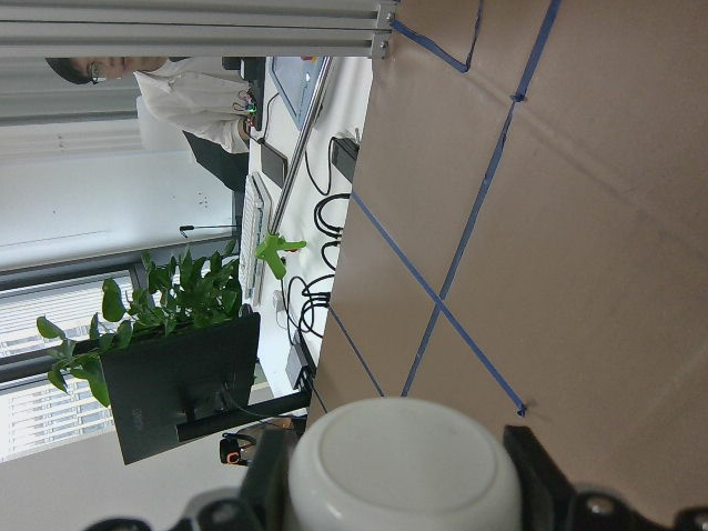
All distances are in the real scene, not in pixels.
The distance of the spot at x=501, y=280 from the spot at x=512, y=192 is about 0.089m.
Between the spot at x=523, y=446 and the spot at x=329, y=189, the one closer to the camera is the spot at x=523, y=446.
The real-world distance between the spot at x=281, y=332 and the spot at x=492, y=36 is approximately 1.091m.
Weighing the spot at x=281, y=332 against the spot at x=501, y=280 for camera distance, the nearer is the spot at x=501, y=280.
From the lens, the spot at x=512, y=192 is about 0.473m away.
Checking the spot at x=312, y=88 against the spot at x=492, y=36, the farther from the camera turns out to be the spot at x=312, y=88.
Measured in 3D, the distance from the spot at x=312, y=88 to the spot at x=329, y=189 is 0.185m.
